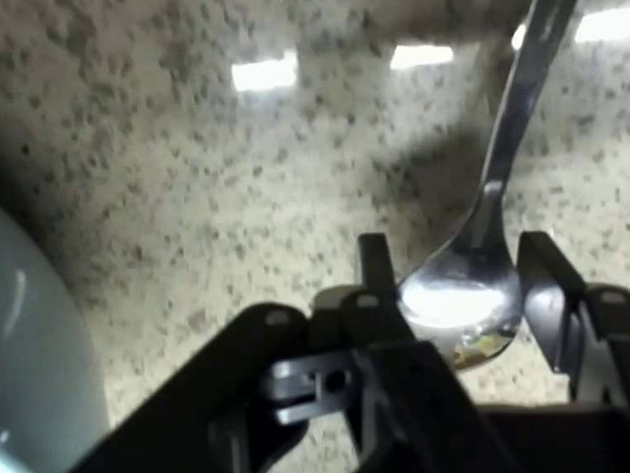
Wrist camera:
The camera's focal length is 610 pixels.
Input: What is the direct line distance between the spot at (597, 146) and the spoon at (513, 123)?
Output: about 3.6 centimetres
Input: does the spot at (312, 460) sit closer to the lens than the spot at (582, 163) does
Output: no
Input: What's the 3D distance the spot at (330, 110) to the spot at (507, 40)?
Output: about 5.0 centimetres
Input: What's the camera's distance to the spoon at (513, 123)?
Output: about 15.1 centimetres
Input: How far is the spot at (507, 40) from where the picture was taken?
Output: about 15.1 centimetres
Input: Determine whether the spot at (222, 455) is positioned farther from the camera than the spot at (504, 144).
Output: no
